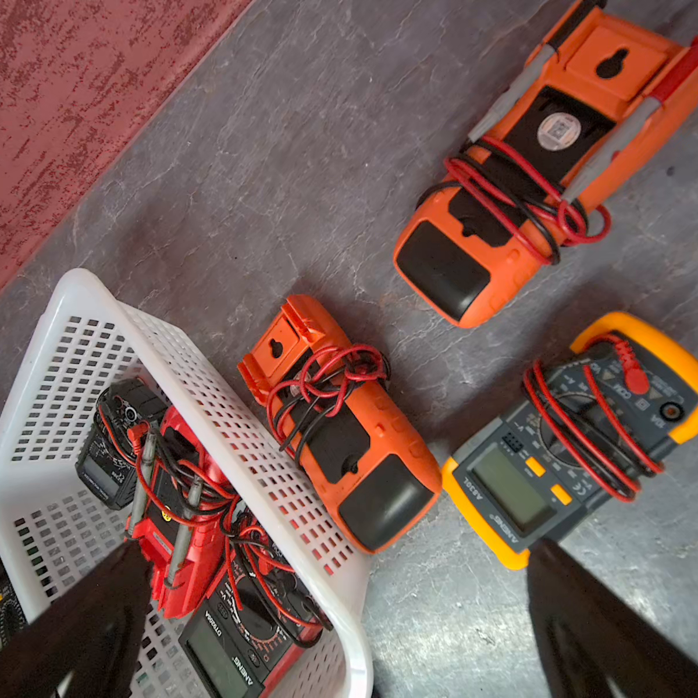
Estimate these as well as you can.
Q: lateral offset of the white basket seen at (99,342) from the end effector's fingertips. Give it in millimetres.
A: Left: 219mm.
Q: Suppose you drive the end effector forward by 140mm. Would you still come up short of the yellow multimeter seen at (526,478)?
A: Nope.
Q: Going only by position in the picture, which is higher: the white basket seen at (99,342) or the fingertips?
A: The white basket seen at (99,342).
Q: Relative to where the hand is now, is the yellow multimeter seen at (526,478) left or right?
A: Right.
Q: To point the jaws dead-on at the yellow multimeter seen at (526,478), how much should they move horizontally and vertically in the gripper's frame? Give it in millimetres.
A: Right: 109mm, down: 77mm.
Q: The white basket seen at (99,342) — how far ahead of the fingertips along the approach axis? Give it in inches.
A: Approx. 10.3in.
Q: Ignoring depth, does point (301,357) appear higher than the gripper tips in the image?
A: Yep.
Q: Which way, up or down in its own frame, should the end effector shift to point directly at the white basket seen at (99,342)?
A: Down.
